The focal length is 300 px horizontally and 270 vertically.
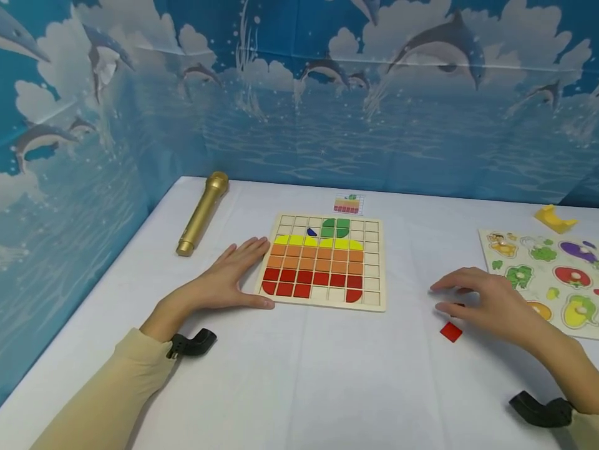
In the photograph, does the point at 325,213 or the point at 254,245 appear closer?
the point at 254,245

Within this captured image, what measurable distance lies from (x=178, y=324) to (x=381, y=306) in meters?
0.31

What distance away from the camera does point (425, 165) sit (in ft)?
1.99

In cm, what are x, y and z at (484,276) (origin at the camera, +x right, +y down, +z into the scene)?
(26.2, 8.0, 40.1)

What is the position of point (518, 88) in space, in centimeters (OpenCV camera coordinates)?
(35.6, -24.7, 45.7)

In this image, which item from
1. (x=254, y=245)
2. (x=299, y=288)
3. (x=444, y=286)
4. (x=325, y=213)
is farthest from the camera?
(x=325, y=213)

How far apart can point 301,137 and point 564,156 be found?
0.50 meters

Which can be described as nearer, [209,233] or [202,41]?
[202,41]

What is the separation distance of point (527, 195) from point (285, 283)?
0.56 m

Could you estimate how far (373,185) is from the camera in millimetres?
678

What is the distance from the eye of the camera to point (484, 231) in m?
0.57

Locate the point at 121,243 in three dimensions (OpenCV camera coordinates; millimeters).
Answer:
(-344, 41, 605)

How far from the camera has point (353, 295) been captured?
494mm

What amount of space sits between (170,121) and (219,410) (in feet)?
1.84

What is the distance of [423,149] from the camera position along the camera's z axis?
0.58m

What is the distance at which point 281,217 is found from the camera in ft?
2.07

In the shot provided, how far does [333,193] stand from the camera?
0.68 m

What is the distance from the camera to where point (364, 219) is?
0.61 m

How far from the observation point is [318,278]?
0.52 meters

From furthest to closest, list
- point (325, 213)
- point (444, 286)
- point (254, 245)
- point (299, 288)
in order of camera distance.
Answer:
point (325, 213) → point (254, 245) → point (299, 288) → point (444, 286)

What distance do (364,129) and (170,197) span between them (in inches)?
17.92

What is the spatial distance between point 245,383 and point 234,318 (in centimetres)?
10.5
